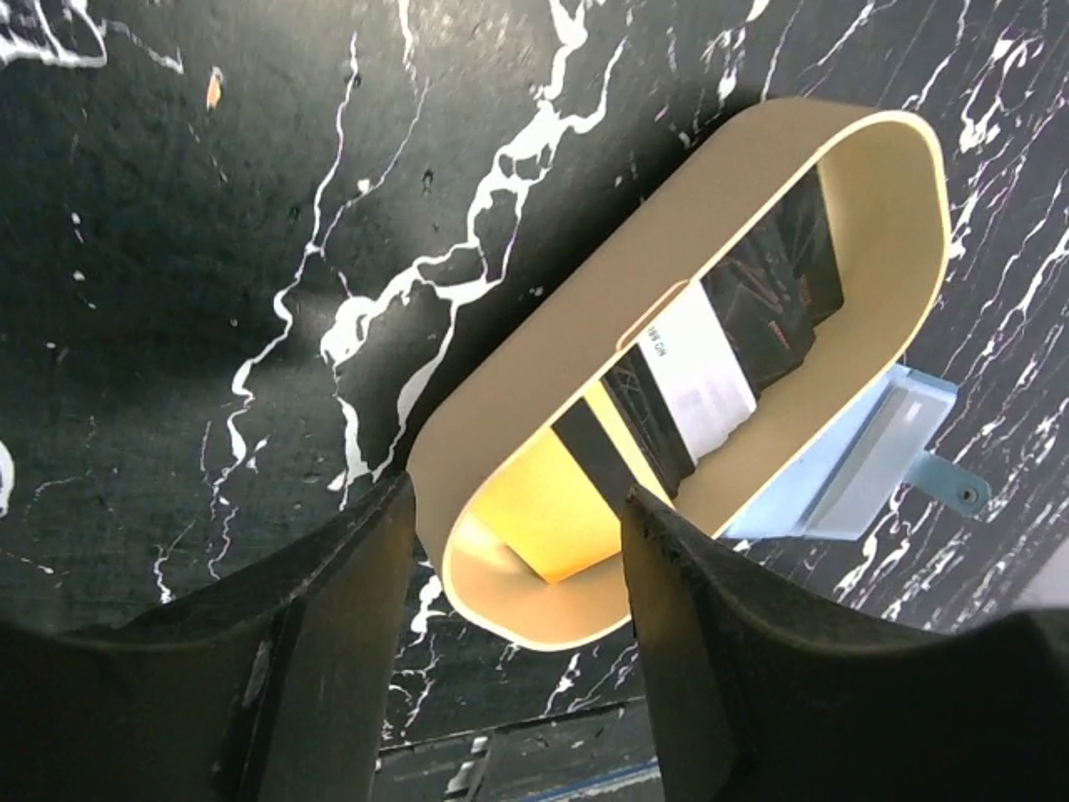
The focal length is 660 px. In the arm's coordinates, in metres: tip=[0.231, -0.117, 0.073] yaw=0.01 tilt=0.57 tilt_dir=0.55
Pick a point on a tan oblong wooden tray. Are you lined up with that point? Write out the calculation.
Tan oblong wooden tray: pixel (877, 157)
Where the gripper would land: (475, 440)
Error right in the picture ≈ 0.137 m
Error up in the picture ≈ 0.053 m
Picture right, in the arm's axes = (cos(yaw), sin(yaw)) = (cos(0.01), sin(0.01)) = (1.000, 0.010)
Picture up, in the arm's axes = (-sin(yaw), cos(yaw)) = (-0.010, 1.000)
Move = error right × picture right + error up × picture up = 0.137 × (1.000, 0.010) + 0.053 × (-0.010, 1.000) = (0.136, 0.054) m
New position = tip + move = (0.231, -0.117) + (0.136, 0.054) = (0.367, -0.063) m
Distance to move = √(0.136² + 0.054²) = 0.146 m
Lined up (within 0.02 m)? 0.146 ≥ 0.02, so no
